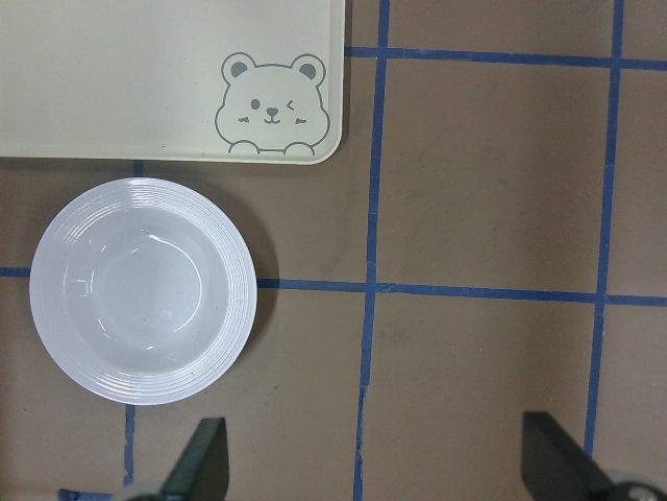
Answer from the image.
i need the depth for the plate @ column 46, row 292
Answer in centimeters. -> 47.6 centimeters
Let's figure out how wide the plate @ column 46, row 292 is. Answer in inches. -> 8.8 inches
